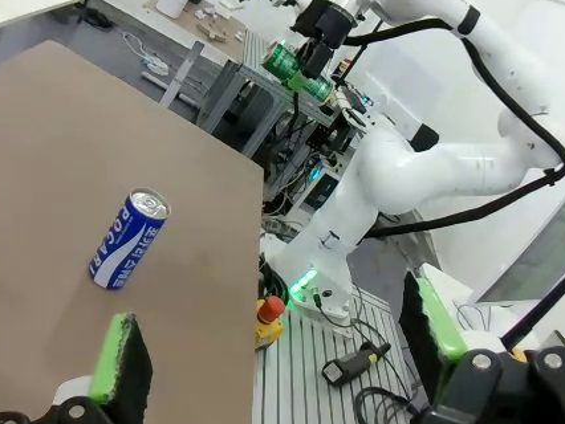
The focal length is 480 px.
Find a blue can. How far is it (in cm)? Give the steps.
Pixel: (127, 240)
Endpoints: (111, 229), (146, 250)
Size in the image = sqrt((146 - 111)^2 + (250 - 229)^2) = 41 px
Actual size ≈ 4.7 cm
Depth = focal length * actual size / size in the image = 480 * 4.7 / 41 = 55.0 cm
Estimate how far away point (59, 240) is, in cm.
58.5
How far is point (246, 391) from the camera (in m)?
0.565
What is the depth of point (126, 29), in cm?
388.8
